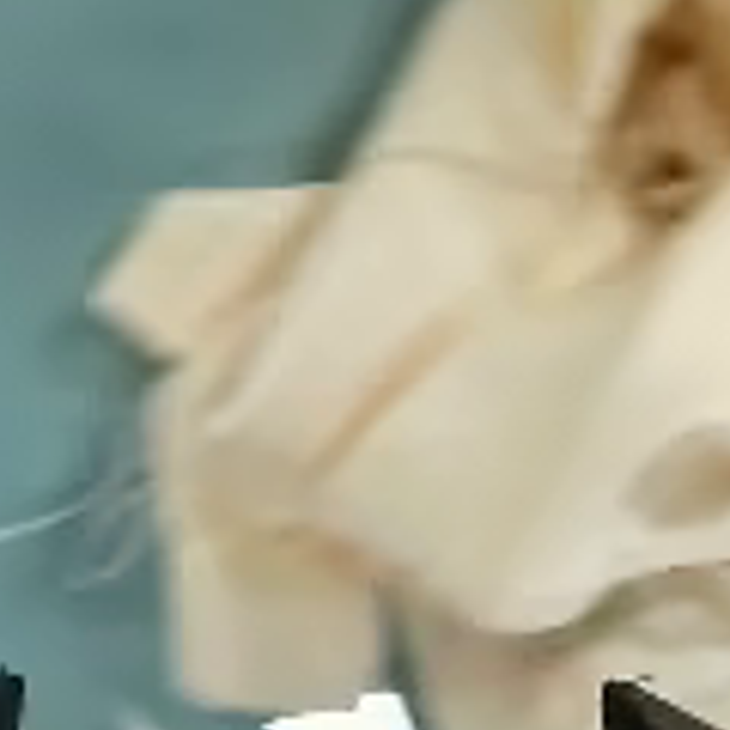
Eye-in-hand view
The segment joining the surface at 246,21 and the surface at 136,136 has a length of 29 mm.
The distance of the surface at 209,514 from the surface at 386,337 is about 48 mm.
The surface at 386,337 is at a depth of 280 mm.
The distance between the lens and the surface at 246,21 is 257 mm.
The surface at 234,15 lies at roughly 256 mm from the camera.
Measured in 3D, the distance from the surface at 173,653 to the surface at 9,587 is 35 mm.
